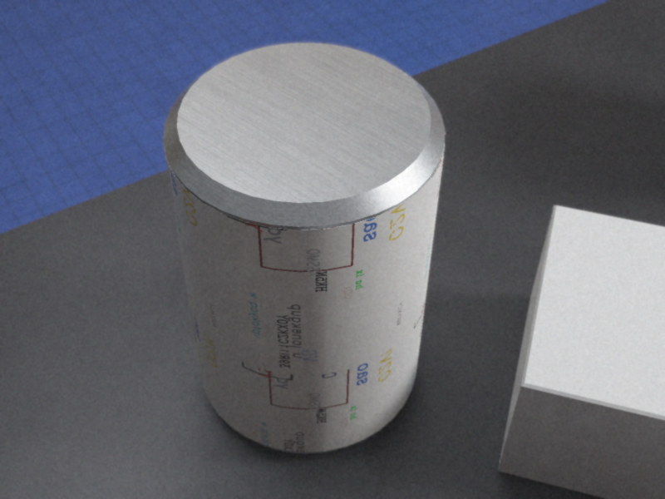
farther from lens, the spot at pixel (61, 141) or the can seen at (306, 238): The spot at pixel (61, 141).
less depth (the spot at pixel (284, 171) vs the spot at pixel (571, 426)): The spot at pixel (284, 171).
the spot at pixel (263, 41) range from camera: 1685 millimeters.
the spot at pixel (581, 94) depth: 427 millimeters.
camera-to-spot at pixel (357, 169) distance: 226 millimeters.
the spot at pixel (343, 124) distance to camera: 237 millimeters.
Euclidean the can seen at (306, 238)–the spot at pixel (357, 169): 22 millimeters.
